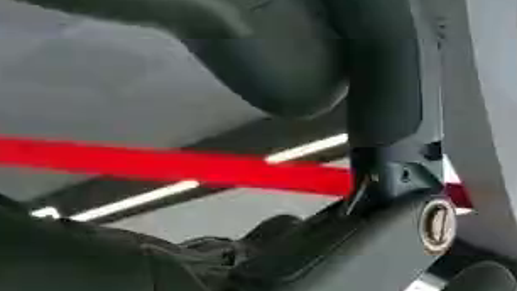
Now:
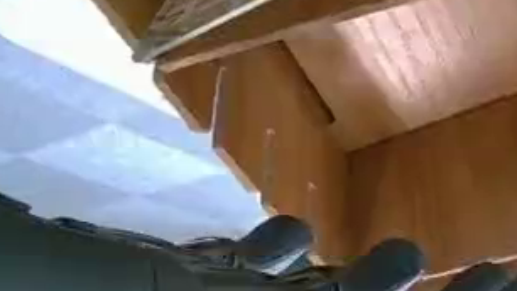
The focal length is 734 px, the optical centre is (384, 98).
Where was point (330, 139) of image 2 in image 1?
out of view
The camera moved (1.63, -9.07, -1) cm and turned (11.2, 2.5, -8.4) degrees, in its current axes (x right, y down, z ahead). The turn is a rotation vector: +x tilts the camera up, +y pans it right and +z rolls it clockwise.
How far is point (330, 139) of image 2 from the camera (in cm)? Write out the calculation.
Match in image 1: out of view, so can't triangulate
Depth by eye ~ 25.5 cm
